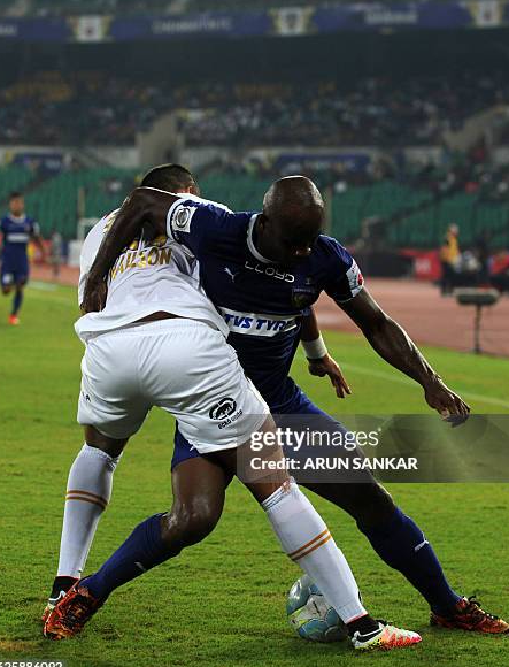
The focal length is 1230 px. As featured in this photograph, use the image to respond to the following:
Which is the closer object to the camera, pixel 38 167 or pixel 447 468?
pixel 447 468

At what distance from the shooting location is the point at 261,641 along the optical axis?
4.76m

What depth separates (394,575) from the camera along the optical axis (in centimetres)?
582

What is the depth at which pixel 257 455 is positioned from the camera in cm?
443

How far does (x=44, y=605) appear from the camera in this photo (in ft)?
16.8

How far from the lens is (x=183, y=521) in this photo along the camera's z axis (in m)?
4.31

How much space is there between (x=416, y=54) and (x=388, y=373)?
41.0m

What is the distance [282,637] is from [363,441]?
32.9 inches

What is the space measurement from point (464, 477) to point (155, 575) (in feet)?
5.16

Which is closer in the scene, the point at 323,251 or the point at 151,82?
the point at 323,251

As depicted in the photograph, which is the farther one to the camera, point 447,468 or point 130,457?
point 130,457

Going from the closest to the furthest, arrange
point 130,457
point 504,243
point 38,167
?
point 130,457, point 504,243, point 38,167

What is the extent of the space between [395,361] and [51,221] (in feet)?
135

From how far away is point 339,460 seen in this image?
4.68 metres

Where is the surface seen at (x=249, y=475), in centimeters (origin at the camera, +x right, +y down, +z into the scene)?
(-2, 51, 443)

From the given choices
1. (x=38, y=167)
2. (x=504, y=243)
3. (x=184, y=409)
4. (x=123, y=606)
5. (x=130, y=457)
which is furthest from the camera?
(x=38, y=167)

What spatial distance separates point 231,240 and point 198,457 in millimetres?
801

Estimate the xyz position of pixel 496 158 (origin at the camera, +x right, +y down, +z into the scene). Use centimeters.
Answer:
(930, -672, 4729)

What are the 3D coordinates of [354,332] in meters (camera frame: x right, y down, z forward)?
(1.71, -0.01, 21.04)

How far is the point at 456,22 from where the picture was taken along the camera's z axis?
155ft

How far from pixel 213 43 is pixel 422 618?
52.7 meters

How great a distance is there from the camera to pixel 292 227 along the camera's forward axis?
4269mm

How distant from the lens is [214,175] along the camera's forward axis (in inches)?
1853
